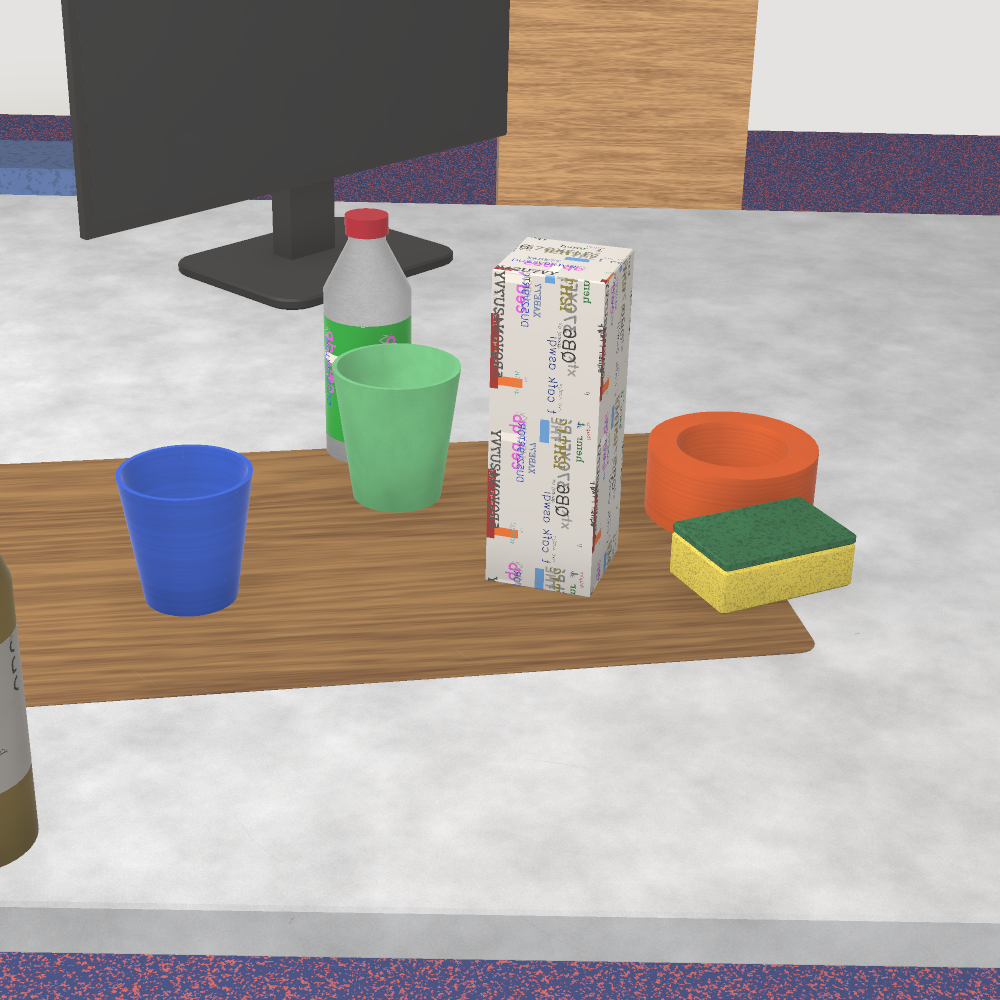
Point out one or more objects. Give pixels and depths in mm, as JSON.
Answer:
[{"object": "cup", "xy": [396, 422], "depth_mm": 1153}, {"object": "monitor", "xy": [272, 118], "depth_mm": 1564}]

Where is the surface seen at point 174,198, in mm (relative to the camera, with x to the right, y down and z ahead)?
(-276, -256, 1510)

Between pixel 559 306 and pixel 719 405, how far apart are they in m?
0.386

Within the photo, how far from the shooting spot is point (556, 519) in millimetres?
1074

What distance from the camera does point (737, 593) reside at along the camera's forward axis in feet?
3.510

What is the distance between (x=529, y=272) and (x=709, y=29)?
199.6 centimetres

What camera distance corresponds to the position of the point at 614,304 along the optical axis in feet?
3.388

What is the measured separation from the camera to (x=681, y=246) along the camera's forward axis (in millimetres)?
1746

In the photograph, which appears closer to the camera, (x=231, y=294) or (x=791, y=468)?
(x=791, y=468)

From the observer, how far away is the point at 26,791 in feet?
2.756

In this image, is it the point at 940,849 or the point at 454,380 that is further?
the point at 454,380

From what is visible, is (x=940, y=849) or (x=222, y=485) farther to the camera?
(x=222, y=485)

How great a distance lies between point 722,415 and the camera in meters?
1.232

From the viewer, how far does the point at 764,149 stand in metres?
5.329

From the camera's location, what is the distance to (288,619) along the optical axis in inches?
41.62

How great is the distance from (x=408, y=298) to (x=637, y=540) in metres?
0.235

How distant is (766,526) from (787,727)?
0.580 ft

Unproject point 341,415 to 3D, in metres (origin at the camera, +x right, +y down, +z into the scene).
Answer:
(-0.105, -0.056, 1.180)
